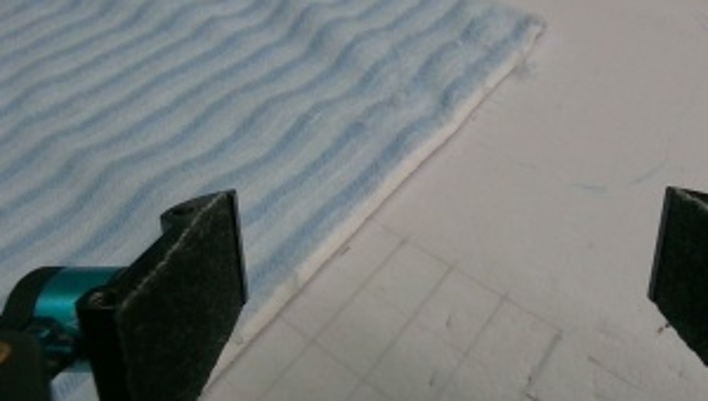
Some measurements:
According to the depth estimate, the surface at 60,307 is 7 cm from the camera.
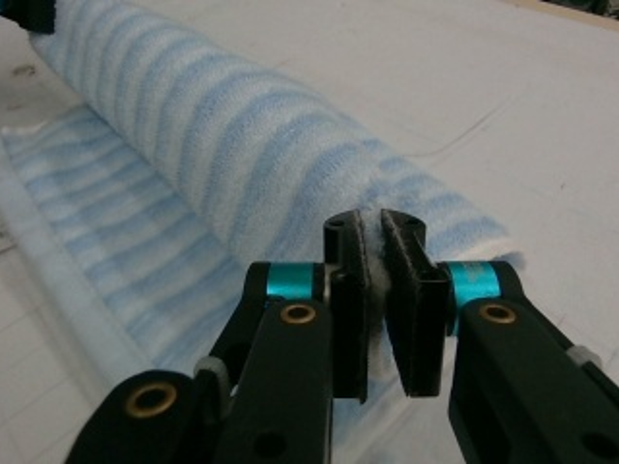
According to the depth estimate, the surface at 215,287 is 18 cm from the camera.
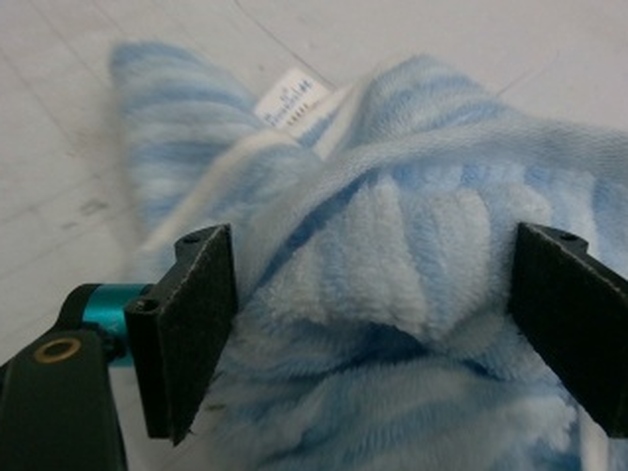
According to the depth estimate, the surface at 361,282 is 9 cm from the camera.
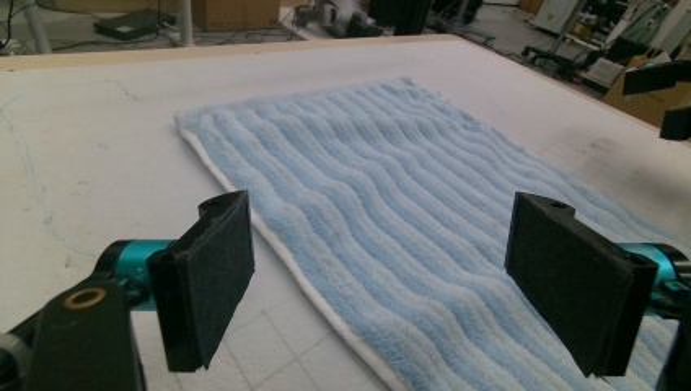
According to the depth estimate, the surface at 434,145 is 30 cm from the camera.
